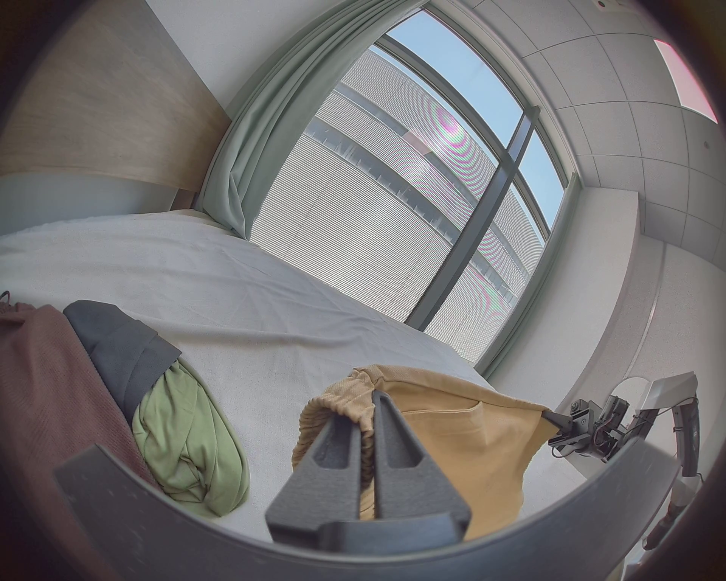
- I'm trying to figure out if the spot at pixel <514, 265> or the spot at pixel <311, 257> is closer to the camera. Which?
- The spot at pixel <311, 257>.
- I'm trying to figure out if the spot at pixel <500, 199> or the spot at pixel <300, 264> is closer to the camera. Which?
- The spot at pixel <300, 264>.
- I'm trying to figure out if the spot at pixel <362, 330> or the spot at pixel <390, 228> is closer to the camera. Which?
- The spot at pixel <362, 330>.
- Compute the norm of the vector from the spot at pixel <390, 228> to the spot at pixel <514, 265>.
- 1307 millimetres.
- From this vantage point, how far off is the spot at pixel <239, 441>?
- 145 millimetres.
